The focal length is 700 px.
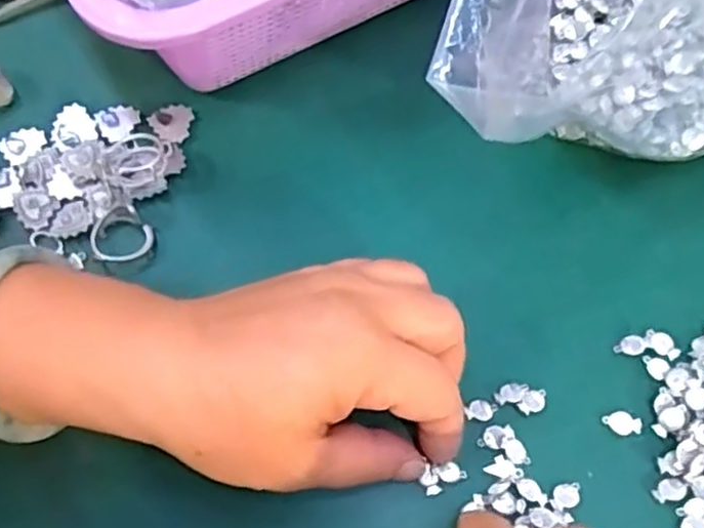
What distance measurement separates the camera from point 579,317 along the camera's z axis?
292 mm

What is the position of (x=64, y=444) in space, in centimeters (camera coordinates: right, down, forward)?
(-11.0, 6.9, 26.1)

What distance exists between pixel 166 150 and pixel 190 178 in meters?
0.016

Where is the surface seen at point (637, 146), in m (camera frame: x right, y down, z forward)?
(0.115, -0.047, 0.286)

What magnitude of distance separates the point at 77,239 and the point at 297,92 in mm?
121

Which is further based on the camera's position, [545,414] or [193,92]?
[193,92]

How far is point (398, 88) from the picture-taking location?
336 mm

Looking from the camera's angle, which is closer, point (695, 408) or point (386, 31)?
point (695, 408)

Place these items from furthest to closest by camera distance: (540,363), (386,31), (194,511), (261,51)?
(386,31) → (261,51) → (540,363) → (194,511)

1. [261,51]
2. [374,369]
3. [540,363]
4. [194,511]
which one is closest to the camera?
[374,369]

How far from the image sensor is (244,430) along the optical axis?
0.213 m

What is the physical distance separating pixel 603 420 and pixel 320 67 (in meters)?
0.201

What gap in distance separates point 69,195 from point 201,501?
0.477 ft

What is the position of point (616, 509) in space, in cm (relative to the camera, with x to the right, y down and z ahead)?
(9.7, 9.0, 26.1)

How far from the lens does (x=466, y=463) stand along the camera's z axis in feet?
0.871

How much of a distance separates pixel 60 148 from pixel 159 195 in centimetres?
5.1

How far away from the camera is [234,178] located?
314mm

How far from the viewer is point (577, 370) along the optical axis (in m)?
0.282

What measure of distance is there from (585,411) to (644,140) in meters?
0.110

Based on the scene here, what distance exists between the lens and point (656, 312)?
0.957 ft

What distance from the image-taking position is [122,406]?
216 millimetres

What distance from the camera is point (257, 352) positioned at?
214mm

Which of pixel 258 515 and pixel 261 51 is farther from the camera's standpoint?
pixel 261 51
